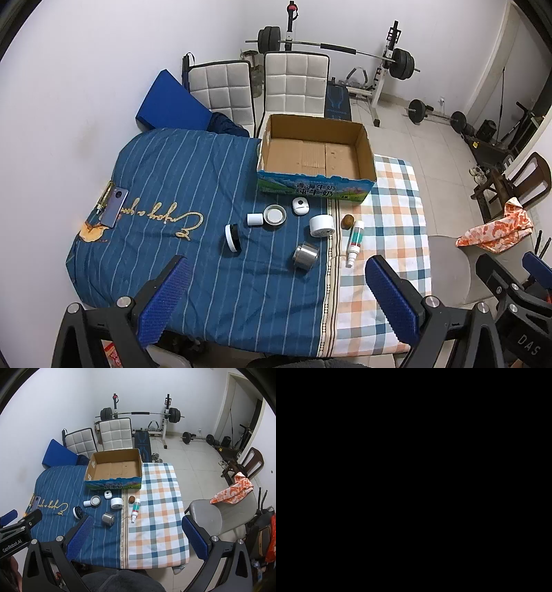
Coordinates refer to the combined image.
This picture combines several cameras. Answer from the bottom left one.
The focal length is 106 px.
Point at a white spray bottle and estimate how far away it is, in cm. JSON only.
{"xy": [135, 509], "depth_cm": 56.8}
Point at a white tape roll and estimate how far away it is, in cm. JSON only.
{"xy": [116, 502], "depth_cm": 55.0}
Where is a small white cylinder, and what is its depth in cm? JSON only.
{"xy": [87, 503], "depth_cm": 58.5}
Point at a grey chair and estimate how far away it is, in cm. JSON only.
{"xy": [221, 516], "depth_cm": 80.6}
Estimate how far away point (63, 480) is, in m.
0.70
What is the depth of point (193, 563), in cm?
89.7
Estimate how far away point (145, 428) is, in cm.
221.7
